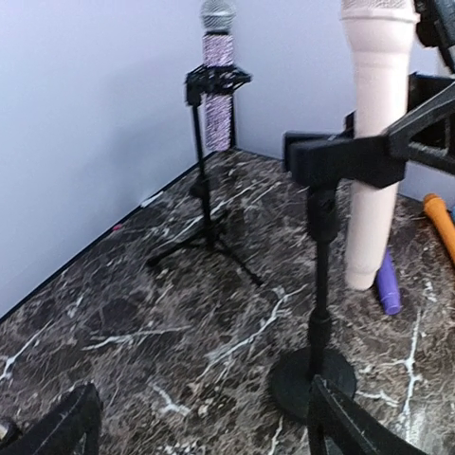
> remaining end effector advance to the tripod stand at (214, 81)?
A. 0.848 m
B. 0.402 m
B
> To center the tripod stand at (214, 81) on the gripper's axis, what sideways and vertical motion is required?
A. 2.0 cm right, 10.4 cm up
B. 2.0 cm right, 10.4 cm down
A
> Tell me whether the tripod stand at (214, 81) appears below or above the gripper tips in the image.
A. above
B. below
A
